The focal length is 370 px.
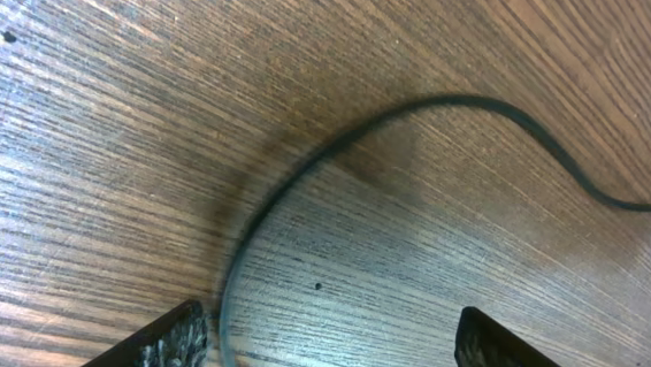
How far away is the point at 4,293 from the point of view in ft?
0.280

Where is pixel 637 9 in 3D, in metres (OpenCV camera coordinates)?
(0.108, -0.060, 0.125)

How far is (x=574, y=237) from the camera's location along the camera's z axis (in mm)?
156

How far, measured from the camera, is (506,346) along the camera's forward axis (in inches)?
2.73

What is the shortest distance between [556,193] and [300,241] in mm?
103

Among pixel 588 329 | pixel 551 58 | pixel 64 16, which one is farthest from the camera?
pixel 588 329

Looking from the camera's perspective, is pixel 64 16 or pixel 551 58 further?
pixel 551 58

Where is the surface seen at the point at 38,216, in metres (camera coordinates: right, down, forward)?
(-0.063, 0.007, 0.083)

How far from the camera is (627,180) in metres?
0.156

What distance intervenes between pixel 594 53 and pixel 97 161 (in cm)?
15.3

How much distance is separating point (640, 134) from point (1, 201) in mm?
210

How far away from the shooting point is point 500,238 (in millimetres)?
139

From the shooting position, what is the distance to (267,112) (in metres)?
0.093

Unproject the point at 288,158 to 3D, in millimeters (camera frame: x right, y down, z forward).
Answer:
(-10, -7, 98)

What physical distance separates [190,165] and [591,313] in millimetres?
205

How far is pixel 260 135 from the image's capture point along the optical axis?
94mm

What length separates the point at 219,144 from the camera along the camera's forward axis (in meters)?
0.091

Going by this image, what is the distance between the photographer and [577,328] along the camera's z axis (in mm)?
183

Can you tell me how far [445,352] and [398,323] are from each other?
0.034m

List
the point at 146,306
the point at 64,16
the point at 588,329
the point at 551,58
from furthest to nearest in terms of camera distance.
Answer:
the point at 588,329, the point at 551,58, the point at 146,306, the point at 64,16

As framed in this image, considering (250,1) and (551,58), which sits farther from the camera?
(551,58)

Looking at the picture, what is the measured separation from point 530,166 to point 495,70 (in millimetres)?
41

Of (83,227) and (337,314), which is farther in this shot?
(337,314)
